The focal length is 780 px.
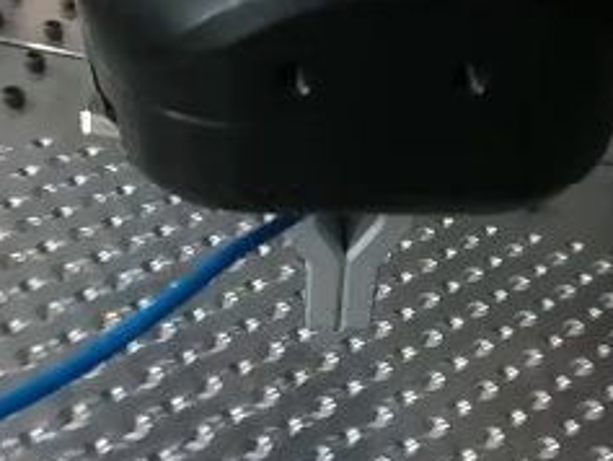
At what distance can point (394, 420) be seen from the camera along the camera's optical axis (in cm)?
27.0

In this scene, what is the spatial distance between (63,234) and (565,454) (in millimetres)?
201

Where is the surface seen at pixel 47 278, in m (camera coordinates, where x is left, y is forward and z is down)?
(0.095, 0.285, 0.018)

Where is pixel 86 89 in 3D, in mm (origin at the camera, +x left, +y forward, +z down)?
(104, 372, -66)

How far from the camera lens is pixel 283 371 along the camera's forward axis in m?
0.28

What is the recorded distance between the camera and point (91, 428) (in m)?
0.24

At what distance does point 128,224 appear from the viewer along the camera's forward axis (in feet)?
1.03

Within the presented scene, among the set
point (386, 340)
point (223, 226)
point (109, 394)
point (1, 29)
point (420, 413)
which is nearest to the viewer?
point (109, 394)

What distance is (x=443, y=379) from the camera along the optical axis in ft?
0.94

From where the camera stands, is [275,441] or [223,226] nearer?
[275,441]

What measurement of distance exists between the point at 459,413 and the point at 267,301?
81 millimetres

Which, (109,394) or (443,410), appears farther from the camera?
(443,410)

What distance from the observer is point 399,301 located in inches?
12.26

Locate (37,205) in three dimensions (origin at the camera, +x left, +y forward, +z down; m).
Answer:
(0.107, 0.310, -0.010)

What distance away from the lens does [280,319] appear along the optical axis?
0.961 feet

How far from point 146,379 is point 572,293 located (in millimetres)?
185

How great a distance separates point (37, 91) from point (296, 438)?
0.683 feet

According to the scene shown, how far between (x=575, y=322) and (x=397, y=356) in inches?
3.25

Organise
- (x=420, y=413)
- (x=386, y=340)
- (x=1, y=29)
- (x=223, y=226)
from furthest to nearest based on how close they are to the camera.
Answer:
(x=1, y=29) → (x=223, y=226) → (x=386, y=340) → (x=420, y=413)

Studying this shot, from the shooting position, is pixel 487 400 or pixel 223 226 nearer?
pixel 487 400

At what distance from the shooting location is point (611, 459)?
0.908 feet

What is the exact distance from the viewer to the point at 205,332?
0.28 meters

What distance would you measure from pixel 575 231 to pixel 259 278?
0.508 ft
